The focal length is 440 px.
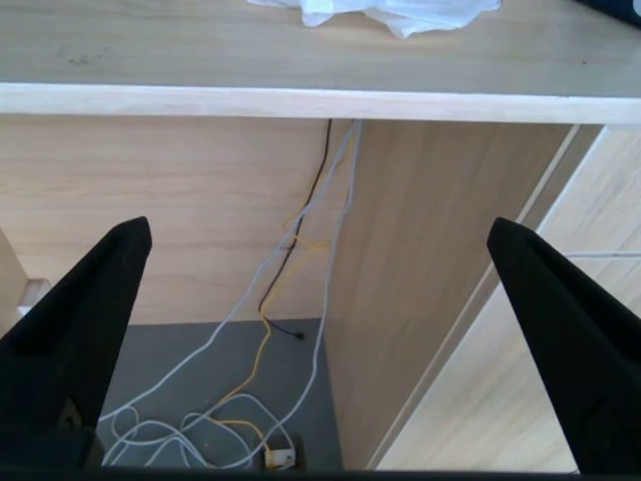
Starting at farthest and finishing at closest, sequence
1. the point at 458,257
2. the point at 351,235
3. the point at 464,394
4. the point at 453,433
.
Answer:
the point at 351,235
the point at 453,433
the point at 464,394
the point at 458,257

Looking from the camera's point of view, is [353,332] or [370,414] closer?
[370,414]

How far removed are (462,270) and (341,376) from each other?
24.78 inches

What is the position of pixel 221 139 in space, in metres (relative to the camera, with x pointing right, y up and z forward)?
(-0.184, 0.185, 0.814)

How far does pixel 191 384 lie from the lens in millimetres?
1101

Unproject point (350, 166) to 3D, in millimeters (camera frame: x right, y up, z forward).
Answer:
(56, 139, 857)

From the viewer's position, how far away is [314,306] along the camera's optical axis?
1203 mm

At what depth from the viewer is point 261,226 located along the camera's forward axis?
98.0 centimetres

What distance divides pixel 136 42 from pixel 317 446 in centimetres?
98.8

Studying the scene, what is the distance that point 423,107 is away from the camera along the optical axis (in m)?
0.250

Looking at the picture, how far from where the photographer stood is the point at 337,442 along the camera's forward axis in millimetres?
1048

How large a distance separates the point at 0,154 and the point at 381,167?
27.08 inches

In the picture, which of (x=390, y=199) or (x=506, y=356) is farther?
(x=390, y=199)

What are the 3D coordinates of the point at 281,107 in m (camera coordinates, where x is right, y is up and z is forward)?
(-0.021, 0.070, 0.237)

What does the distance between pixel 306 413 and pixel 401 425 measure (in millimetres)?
482

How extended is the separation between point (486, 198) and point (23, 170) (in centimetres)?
81.8

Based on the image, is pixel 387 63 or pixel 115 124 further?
pixel 115 124

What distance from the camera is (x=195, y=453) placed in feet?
3.269

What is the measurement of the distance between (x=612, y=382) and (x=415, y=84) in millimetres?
205

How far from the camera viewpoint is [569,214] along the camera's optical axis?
0.346m

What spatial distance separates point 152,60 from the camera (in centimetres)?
25.0

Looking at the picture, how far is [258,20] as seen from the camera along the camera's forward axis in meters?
0.318

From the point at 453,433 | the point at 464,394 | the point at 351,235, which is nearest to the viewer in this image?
the point at 464,394
